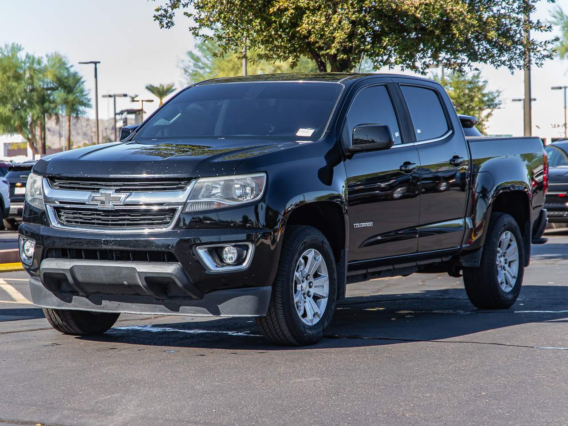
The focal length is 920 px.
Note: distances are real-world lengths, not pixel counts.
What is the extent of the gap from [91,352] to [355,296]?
406cm

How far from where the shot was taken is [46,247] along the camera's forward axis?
20.3 feet

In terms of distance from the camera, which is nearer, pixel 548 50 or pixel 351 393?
pixel 351 393

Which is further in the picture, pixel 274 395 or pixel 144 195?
pixel 144 195

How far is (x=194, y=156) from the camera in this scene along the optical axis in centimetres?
605

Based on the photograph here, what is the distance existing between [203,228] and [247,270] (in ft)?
1.29

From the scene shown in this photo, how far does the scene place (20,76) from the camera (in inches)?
2894

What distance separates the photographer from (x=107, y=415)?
4617 mm

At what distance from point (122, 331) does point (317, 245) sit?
1929 mm

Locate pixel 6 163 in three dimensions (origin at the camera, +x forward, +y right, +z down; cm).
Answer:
(2381, -718, -128)

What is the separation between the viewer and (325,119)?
690 cm

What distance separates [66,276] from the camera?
240 inches

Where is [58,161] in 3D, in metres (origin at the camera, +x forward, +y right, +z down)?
(6.36, -1.56, -0.36)

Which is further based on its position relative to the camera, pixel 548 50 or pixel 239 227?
pixel 548 50

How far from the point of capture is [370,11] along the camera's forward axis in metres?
14.9

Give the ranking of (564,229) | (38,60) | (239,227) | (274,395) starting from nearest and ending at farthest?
(274,395), (239,227), (564,229), (38,60)

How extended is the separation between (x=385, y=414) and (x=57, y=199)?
2.84 meters

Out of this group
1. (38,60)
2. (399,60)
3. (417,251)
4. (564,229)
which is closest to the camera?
(417,251)

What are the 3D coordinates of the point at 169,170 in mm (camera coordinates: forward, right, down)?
(5898, -732, -272)

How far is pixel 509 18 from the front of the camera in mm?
16297

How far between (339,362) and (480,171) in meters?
3.11

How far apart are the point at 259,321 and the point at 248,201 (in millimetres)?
877

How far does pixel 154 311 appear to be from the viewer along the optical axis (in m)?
6.04
